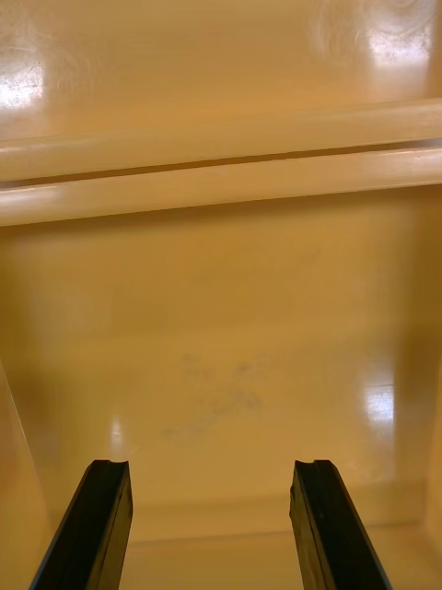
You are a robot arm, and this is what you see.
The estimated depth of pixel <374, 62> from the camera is 19.2 cm.
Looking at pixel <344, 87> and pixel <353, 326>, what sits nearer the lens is pixel <344, 87>.
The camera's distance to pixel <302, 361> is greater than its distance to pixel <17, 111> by 5.1 cm.
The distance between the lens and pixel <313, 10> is 18.4 cm.
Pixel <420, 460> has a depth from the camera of 27.6 cm.
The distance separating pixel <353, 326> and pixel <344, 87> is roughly 14.3 cm.
